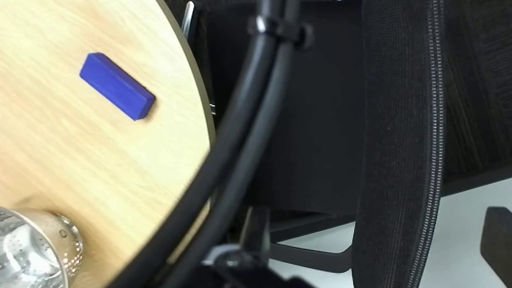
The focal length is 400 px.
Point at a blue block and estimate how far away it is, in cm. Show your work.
Pixel: (106, 77)
Opposite edges: (85, 60), (148, 111)
Size in pixels = √((148 − 85)² + (111 − 60)²) = 81 px
True size ≈ 12.9 cm
Depth = focal length × true size / size in pixels = 400 × 12.9 / 81 = 63.7 cm
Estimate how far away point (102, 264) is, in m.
0.85
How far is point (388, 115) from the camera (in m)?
0.48
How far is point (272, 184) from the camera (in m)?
0.97
